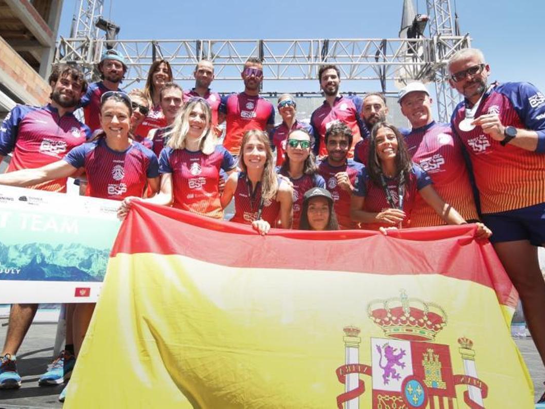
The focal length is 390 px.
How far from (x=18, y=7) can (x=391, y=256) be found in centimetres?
1663

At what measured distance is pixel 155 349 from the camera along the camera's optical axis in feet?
7.13

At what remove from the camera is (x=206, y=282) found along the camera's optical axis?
7.90 ft

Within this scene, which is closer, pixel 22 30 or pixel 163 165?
pixel 163 165

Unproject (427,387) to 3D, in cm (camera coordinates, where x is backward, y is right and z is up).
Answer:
(-214, 85, -100)

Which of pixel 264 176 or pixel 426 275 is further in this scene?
pixel 264 176

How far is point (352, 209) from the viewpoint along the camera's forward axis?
3.65 m

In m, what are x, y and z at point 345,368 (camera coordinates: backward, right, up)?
(-2.12, 0.39, -0.89)

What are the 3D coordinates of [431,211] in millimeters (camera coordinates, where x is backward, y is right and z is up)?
(-3409, 1386, -60)

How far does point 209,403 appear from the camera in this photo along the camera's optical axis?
2051 millimetres

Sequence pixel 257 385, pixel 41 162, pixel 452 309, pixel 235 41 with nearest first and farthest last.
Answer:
pixel 257 385 → pixel 452 309 → pixel 41 162 → pixel 235 41

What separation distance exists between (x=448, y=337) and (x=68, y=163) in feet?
10.2

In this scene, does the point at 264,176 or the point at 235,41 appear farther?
the point at 235,41

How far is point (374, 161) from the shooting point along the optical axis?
11.7ft

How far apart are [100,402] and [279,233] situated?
1.50m

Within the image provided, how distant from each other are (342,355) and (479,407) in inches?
30.6

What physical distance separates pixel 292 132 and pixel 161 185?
145 cm

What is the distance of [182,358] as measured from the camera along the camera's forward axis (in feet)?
7.01

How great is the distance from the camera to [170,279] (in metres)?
2.41

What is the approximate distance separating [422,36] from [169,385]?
17124mm

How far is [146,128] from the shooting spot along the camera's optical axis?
16.1 ft

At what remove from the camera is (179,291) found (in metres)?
2.36

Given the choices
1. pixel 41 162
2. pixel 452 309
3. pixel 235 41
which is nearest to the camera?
pixel 452 309
